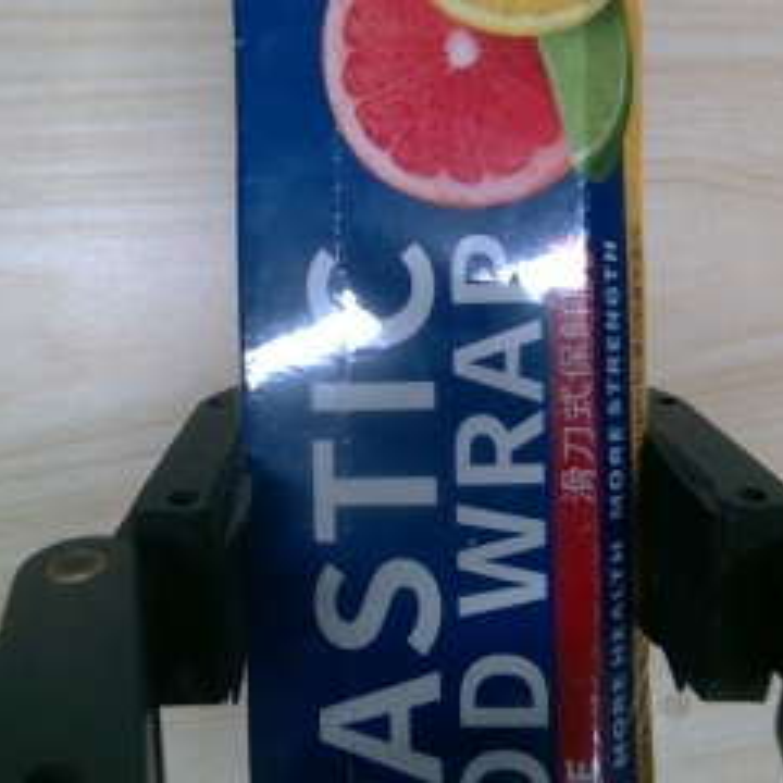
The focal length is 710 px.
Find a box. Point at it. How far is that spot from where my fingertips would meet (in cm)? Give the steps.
Where the fingertips would meet: pixel (429, 438), depth ≈ 11.4 cm
Box: pixel (442, 197), depth ≈ 7.4 cm
Ahead = object depth - fingertip depth = 7.4 - 11.4 = -4.0 cm
Right of the fingertips ≈ -0.2 cm
Down from the fingertips ≈ -2.8 cm
Total distance = √(ahead² + right² + down²) = √((-4.0)² + (-0.2)² + (-2.8)²) = 4.9 cm
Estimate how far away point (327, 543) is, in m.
0.075
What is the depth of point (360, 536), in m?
0.075
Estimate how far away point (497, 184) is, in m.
0.074
